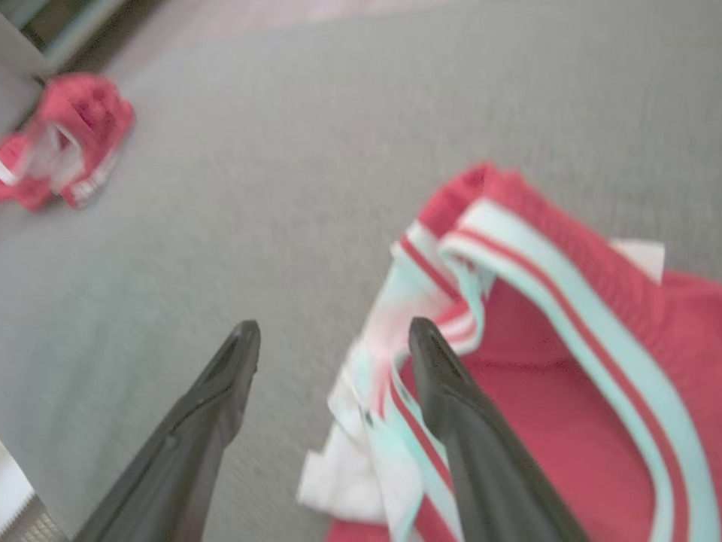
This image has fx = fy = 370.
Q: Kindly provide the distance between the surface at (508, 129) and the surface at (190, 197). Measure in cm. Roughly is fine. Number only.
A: 24
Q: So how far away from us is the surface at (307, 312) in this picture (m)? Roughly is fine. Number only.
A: 0.20
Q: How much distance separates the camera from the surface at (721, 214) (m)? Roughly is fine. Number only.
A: 0.16
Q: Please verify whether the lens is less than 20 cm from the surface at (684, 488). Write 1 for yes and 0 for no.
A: 1
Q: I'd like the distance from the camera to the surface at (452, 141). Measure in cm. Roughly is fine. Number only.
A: 23
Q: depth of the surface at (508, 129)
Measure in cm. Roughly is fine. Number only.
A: 22
